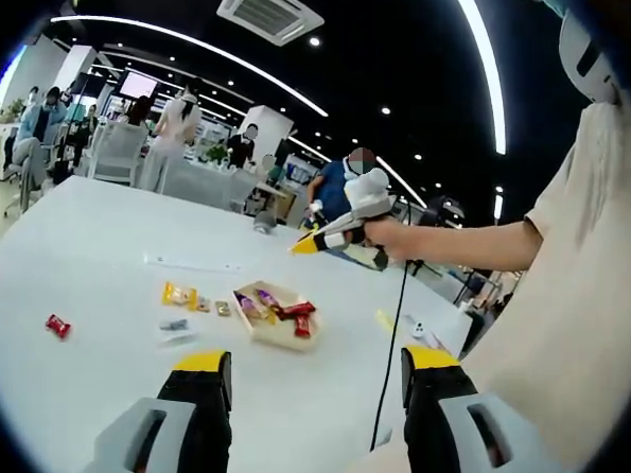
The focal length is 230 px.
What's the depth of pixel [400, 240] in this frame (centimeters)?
Approximately 33.9 cm

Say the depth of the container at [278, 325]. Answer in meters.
Approximately 0.455 m

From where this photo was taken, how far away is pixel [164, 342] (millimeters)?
Approximately 264 mm

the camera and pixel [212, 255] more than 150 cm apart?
No

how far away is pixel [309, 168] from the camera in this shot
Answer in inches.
Approximately 217.2 in

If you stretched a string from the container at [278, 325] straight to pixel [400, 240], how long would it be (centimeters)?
Approximately 30.7 cm

